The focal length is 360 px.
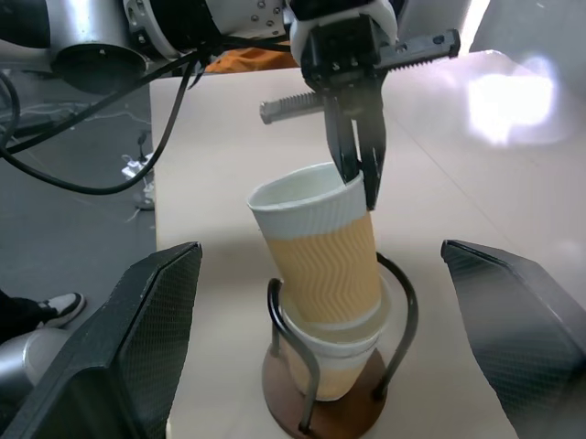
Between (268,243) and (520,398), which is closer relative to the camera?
(520,398)

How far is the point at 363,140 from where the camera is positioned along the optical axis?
204mm

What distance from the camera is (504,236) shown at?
0.426 meters

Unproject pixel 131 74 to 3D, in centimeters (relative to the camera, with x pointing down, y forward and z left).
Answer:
(-11.0, 27.1, 11.9)

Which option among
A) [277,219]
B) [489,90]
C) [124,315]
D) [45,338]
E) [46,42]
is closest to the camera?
[124,315]

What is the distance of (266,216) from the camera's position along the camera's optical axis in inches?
7.31

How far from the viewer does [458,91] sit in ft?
2.255

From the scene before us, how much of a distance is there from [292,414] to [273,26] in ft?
0.938

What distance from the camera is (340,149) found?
204 millimetres

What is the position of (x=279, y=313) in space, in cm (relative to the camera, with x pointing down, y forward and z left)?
(5.7, 22.5, 0.6)

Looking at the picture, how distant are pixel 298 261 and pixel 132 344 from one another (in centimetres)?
13.7

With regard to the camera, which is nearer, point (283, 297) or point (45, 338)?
point (283, 297)

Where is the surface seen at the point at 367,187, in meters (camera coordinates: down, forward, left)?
(-0.019, 0.204, -0.043)

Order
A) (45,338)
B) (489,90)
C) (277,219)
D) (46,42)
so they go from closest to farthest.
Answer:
(277,219) < (46,42) < (45,338) < (489,90)

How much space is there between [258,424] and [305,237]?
0.179 m

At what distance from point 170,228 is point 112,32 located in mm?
226

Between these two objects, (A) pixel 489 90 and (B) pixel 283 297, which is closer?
(B) pixel 283 297

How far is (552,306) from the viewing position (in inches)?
2.54

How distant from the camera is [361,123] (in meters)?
0.203

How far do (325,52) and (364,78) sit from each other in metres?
0.025

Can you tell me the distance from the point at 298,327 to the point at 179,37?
0.692ft

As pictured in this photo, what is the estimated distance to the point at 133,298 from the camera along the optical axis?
0.068 m

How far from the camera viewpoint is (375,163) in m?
0.205
